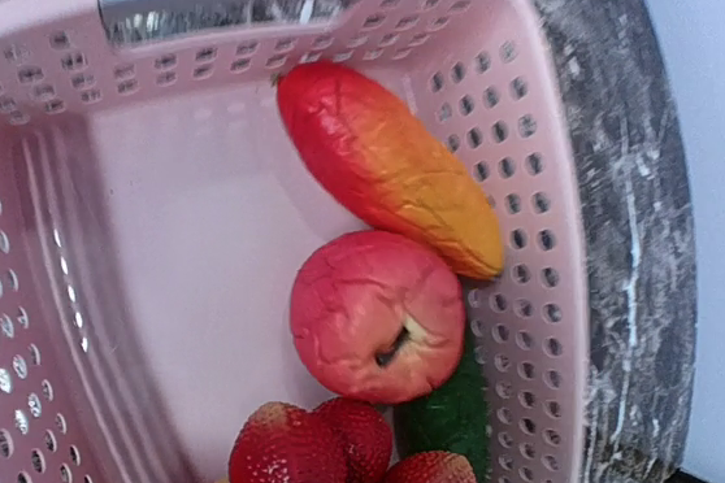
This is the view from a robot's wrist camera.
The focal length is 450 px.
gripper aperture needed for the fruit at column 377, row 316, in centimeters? Roughly 6.4 cm.
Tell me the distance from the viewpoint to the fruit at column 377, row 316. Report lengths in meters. Roughly 0.146 m.
